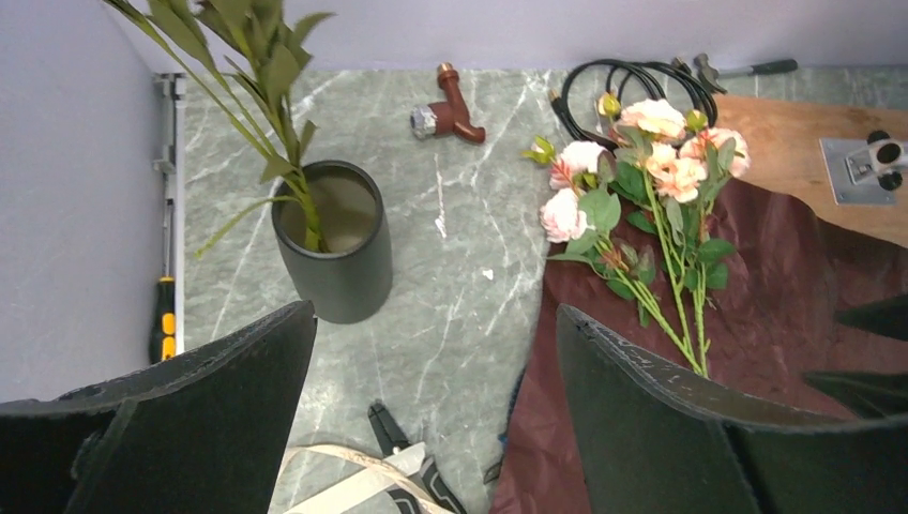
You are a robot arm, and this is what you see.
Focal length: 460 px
If the vase @ (x=342, y=278) were picked up and set down at the pink rose @ (x=562, y=218), it would have traveled across the image to the right.
Camera depth of the pink rose @ (x=562, y=218) relative to the vase @ (x=342, y=278): farther.
